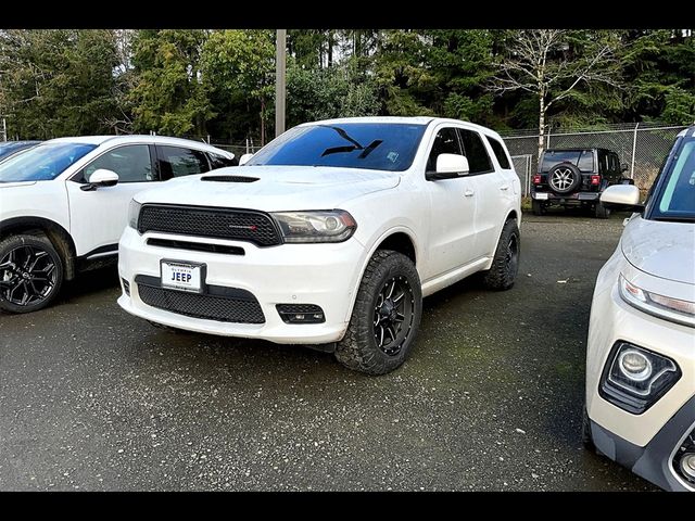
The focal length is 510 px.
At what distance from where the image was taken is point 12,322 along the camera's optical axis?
432cm

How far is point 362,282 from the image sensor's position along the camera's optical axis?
306cm

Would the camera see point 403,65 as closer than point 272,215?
No

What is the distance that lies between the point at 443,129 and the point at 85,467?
3.50 m

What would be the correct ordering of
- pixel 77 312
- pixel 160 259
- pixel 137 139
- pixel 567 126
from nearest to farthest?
pixel 160 259 < pixel 77 312 < pixel 137 139 < pixel 567 126

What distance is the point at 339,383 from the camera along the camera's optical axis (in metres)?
3.22

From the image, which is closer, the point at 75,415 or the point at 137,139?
the point at 75,415

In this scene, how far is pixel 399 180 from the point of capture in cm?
351

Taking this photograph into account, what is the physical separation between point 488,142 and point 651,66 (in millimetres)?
20004

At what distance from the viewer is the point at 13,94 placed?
32.9 metres

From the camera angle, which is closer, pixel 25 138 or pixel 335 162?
pixel 335 162

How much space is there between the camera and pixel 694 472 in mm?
1736

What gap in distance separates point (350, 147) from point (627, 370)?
2.74m

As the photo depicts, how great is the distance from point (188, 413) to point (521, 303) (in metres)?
3.45

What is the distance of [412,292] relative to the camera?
346 cm

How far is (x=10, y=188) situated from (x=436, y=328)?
12.8ft

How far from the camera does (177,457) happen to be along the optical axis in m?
2.44

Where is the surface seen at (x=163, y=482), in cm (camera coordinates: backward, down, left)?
(-226, 98, 81)

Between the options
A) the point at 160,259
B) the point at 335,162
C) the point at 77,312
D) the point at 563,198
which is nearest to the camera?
the point at 160,259

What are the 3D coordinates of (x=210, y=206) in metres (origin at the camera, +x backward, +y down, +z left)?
(-2.96, -0.31, 0.79)

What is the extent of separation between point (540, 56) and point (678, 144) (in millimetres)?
17575

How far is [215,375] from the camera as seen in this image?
3.33m

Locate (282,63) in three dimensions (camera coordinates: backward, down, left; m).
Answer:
(-9.92, -3.83, 1.25)
